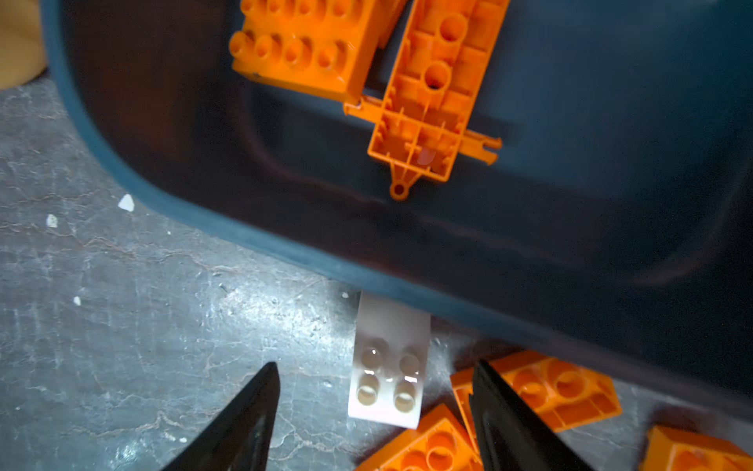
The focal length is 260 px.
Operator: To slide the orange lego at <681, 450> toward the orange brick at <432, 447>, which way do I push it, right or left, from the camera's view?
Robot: left
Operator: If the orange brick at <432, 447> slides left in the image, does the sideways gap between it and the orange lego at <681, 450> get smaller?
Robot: no
